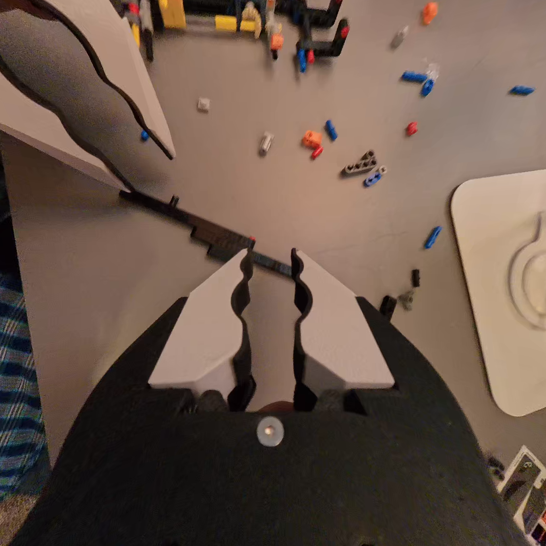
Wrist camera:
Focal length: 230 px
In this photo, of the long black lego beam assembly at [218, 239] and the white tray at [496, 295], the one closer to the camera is the long black lego beam assembly.
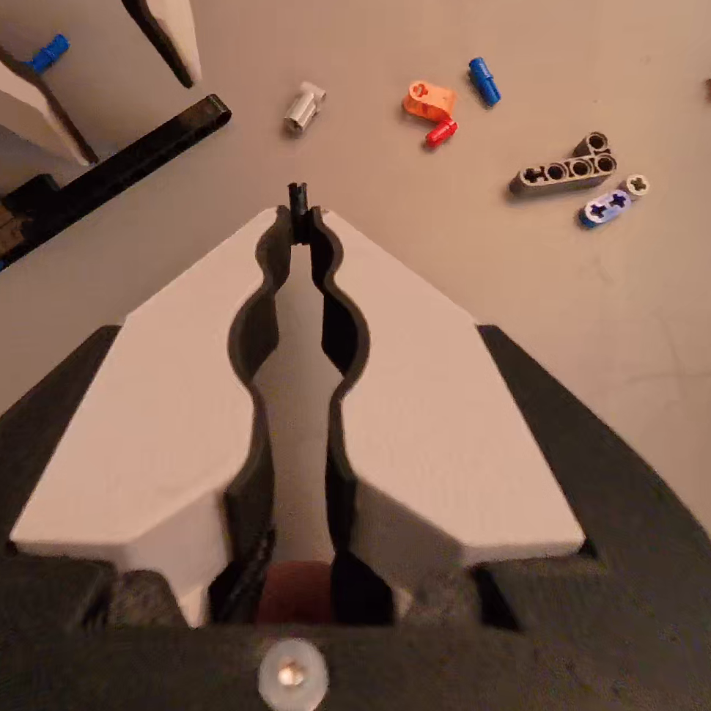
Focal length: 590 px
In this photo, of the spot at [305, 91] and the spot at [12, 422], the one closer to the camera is the spot at [12, 422].
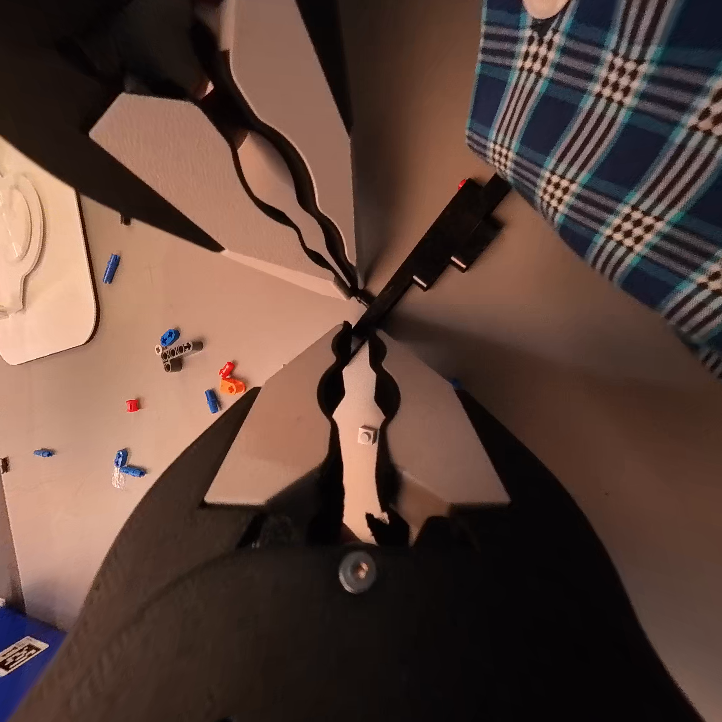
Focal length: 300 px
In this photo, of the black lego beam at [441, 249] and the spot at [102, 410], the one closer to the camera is the black lego beam at [441, 249].
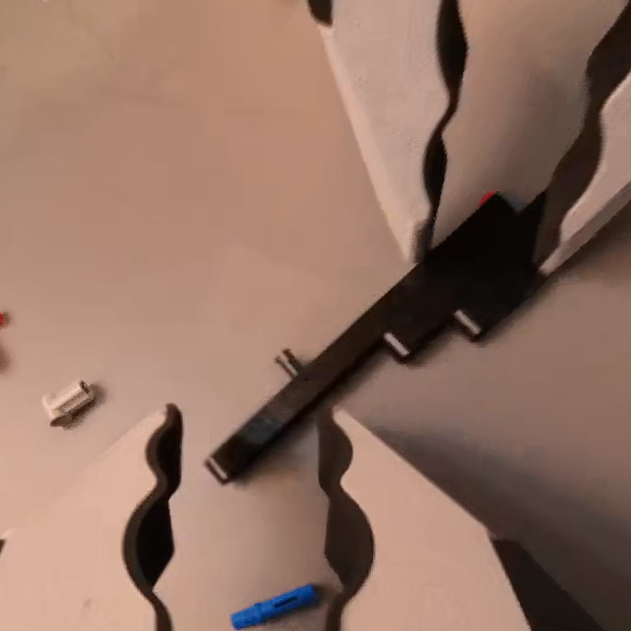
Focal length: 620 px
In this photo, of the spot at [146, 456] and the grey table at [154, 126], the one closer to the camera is the spot at [146, 456].
